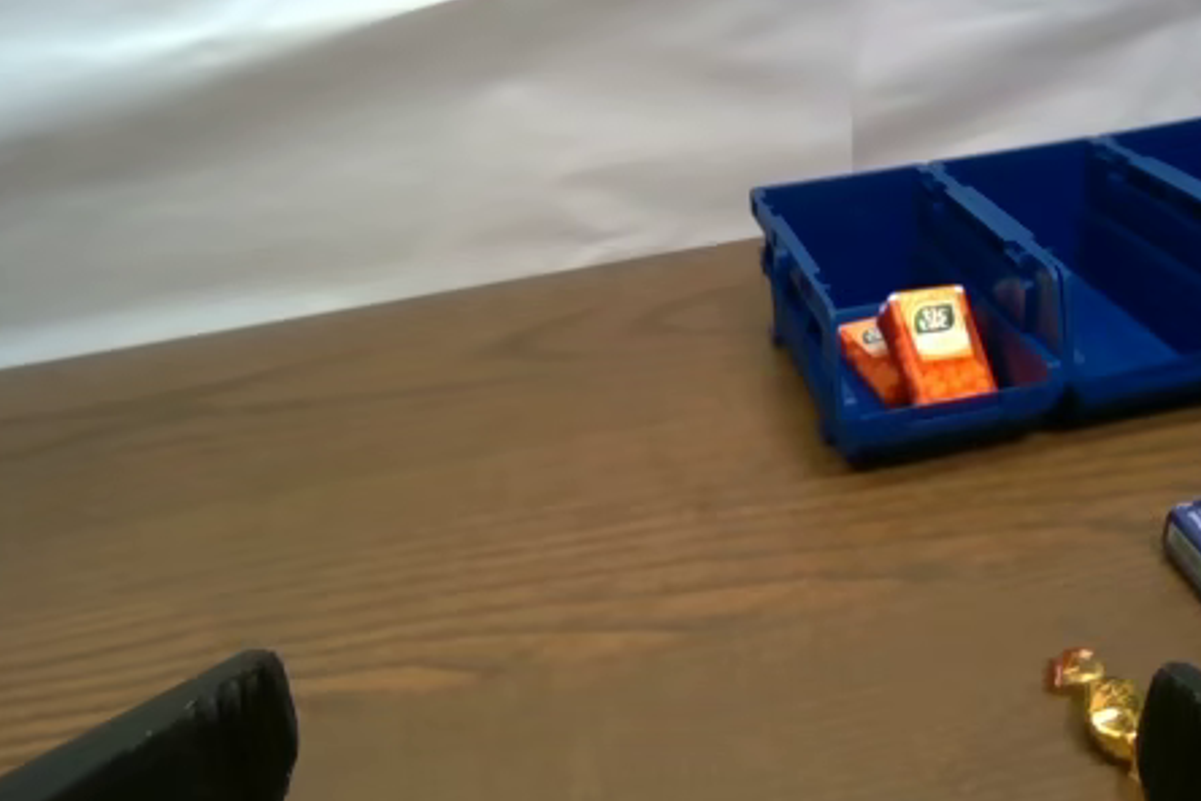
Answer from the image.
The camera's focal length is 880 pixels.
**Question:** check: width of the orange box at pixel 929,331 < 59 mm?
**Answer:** Yes

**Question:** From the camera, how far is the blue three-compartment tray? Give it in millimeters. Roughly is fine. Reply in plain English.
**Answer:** 427 mm.

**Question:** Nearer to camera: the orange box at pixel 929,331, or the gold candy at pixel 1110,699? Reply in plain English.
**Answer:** Should be the gold candy.

